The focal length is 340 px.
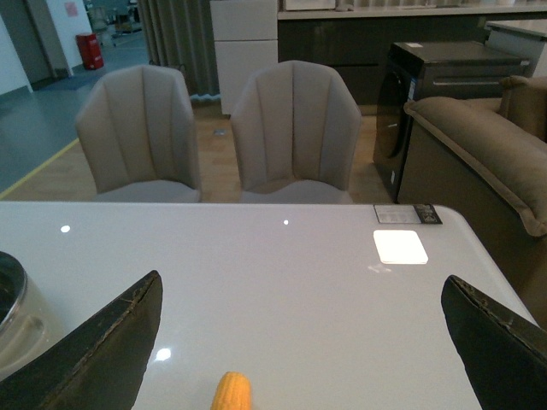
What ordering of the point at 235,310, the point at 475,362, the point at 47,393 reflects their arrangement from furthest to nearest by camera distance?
the point at 235,310
the point at 475,362
the point at 47,393

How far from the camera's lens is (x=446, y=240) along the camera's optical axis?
697 millimetres

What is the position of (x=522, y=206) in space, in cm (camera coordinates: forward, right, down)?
(95.3, 70.3, -0.8)

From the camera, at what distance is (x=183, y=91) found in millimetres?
1164

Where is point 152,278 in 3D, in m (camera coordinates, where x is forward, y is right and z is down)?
(0.094, -0.034, 0.019)

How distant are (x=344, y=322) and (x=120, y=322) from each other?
49.7 centimetres

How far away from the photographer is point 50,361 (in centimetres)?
6.5

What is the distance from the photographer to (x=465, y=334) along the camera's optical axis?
8.9 cm

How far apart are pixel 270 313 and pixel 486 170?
95.9 centimetres

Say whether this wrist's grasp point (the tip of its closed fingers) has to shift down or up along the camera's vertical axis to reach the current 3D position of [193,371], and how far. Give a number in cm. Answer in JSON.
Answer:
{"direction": "down", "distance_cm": 19.4}

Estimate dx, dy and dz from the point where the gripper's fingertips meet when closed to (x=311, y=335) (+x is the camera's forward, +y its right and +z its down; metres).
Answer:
(0.407, 0.048, 0.166)

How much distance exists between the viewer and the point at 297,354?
0.478 meters

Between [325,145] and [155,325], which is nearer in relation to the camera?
[155,325]

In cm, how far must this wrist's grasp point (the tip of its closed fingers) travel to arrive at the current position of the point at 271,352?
42.2

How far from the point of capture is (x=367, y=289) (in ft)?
1.923

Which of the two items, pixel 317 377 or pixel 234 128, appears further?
pixel 234 128

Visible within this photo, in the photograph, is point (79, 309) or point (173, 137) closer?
point (79, 309)

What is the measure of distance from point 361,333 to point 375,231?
0.891 ft

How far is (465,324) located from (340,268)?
0.554 metres

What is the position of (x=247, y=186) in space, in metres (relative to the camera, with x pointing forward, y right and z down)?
(1.297, -0.100, -0.085)

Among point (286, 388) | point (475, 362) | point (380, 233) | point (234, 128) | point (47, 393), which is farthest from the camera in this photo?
point (234, 128)

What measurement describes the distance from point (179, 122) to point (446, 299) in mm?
1200

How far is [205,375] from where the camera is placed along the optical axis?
0.447 m

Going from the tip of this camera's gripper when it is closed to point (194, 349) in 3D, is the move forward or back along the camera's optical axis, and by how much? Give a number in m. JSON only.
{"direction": "forward", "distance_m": 0.383}

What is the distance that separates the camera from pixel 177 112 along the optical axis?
1.175 meters

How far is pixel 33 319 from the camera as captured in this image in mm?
378

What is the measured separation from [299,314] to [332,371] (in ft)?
0.346
